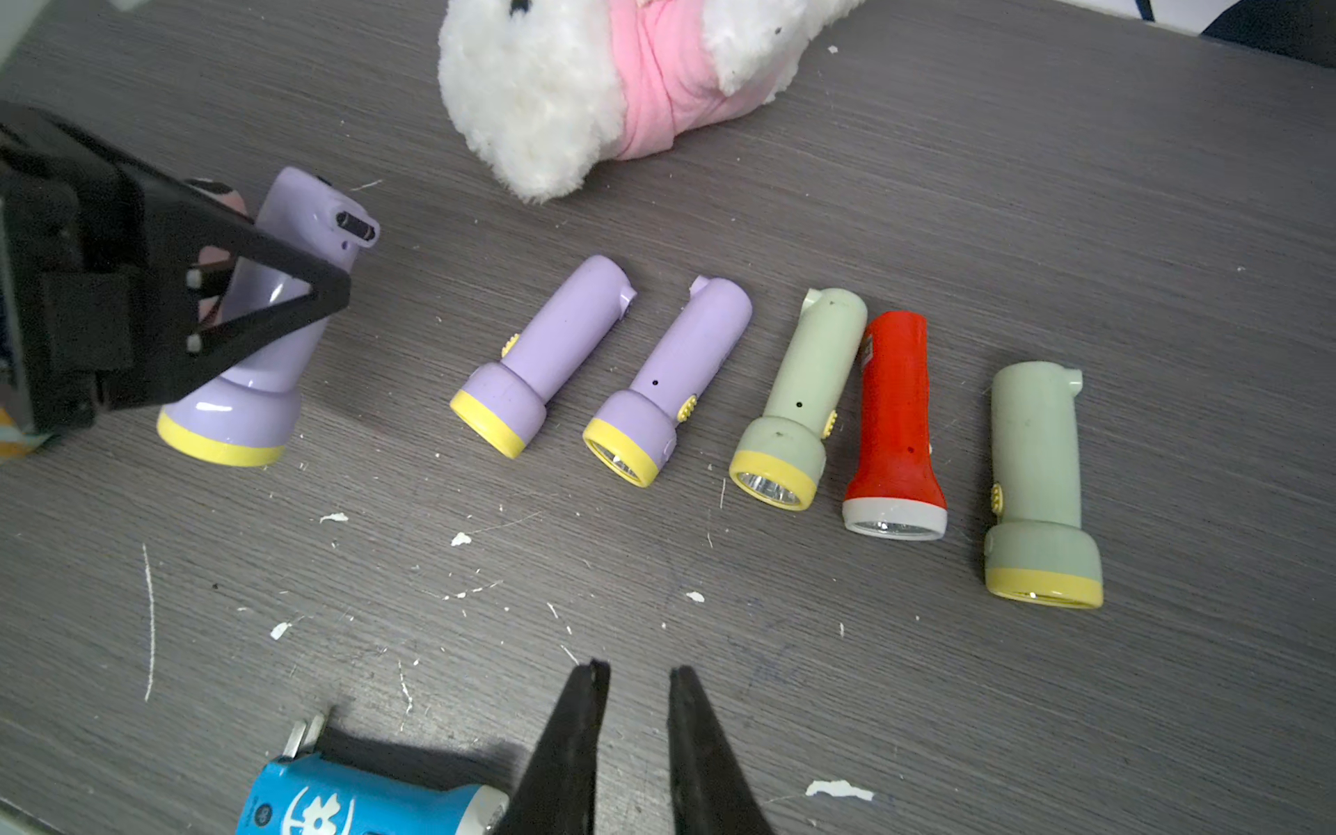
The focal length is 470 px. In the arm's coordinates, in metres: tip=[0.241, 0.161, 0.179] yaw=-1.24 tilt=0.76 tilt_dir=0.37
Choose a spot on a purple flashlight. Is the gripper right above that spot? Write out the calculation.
Purple flashlight: at (503, 398)
Spot straight below the gripper: (657, 616)
Gap right in the picture ≈ -0.079 m
Gap up in the picture ≈ 0.101 m
Picture right, in the arm's axes = (cos(yaw), sin(yaw)) = (cos(-1.24), sin(-1.24)) = (0.325, -0.946)
Picture up, in the arm's axes = (-sin(yaw), cos(yaw)) = (0.946, 0.325)
Move = gap right * picture right + gap up * picture up = -0.079 * (0.325, -0.946) + 0.101 * (0.946, 0.325) = (0.070, 0.108) m
New position = tip + move = (0.241, 0.161) + (0.070, 0.108) = (0.311, 0.269) m
Distance to move = sqrt(0.070^2 + 0.108^2) = 0.129 m
Lined up (within 0.02 m)? 0.129 >= 0.02, so no
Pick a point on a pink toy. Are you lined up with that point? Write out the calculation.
Pink toy: at (573, 82)
Spot straight below the gripper: (657, 616)
Gap right in the picture ≈ -0.042 m
Gap up in the picture ≈ 0.243 m
Picture right, in the arm's axes = (cos(yaw), sin(yaw)) = (cos(-1.24), sin(-1.24)) = (0.325, -0.946)
Picture up, in the arm's axes = (-sin(yaw), cos(yaw)) = (0.946, 0.325)
Move = gap right * picture right + gap up * picture up = -0.042 * (0.325, -0.946) + 0.243 * (0.946, 0.325) = (0.216, 0.119) m
New position = tip + move = (0.241, 0.161) + (0.216, 0.119) = (0.457, 0.280) m
Distance to move = sqrt(0.216^2 + 0.119^2) = 0.247 m
Lined up (within 0.02 m)? 0.247 >= 0.02, so no
